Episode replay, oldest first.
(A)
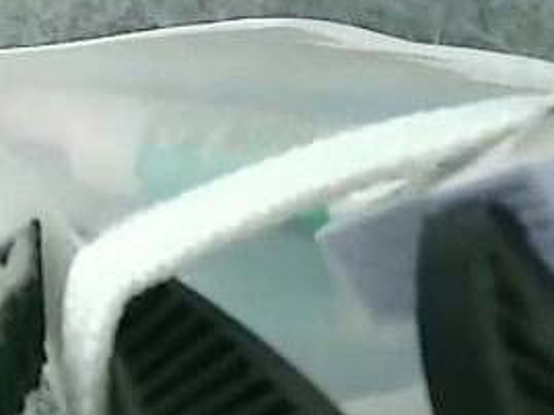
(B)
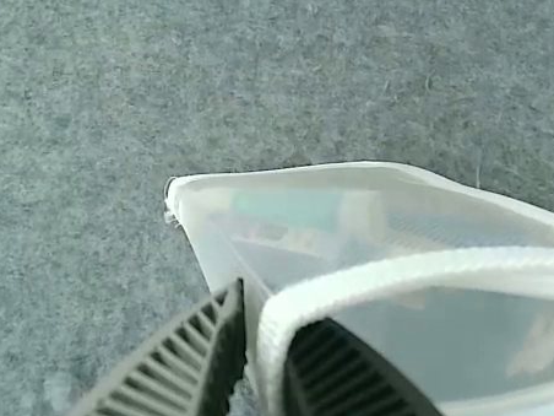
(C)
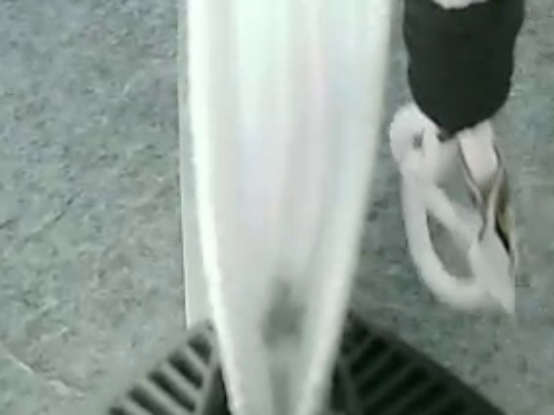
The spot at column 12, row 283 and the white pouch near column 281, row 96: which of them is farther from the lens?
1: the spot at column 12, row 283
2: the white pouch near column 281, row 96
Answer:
1
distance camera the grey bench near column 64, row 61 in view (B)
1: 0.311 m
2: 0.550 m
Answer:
1
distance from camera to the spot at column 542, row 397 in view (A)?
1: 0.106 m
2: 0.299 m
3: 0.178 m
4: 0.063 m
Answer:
1
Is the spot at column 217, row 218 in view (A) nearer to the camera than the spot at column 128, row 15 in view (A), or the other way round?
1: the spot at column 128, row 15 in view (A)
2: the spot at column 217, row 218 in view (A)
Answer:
2
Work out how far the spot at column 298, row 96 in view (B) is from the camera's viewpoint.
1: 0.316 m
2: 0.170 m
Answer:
1
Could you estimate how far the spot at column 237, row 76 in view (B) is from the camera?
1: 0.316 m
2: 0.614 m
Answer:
1
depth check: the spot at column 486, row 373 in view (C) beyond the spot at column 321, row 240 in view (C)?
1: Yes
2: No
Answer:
1
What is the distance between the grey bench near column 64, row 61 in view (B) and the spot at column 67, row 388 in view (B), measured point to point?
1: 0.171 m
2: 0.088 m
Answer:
1
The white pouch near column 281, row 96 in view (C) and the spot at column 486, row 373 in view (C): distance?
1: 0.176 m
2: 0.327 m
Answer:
1
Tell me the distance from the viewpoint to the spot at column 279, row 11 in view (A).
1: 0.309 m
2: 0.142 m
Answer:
1
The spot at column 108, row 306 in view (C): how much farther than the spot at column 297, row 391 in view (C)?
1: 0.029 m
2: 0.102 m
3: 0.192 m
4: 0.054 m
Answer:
3
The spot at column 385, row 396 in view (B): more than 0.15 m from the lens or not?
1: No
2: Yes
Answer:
1
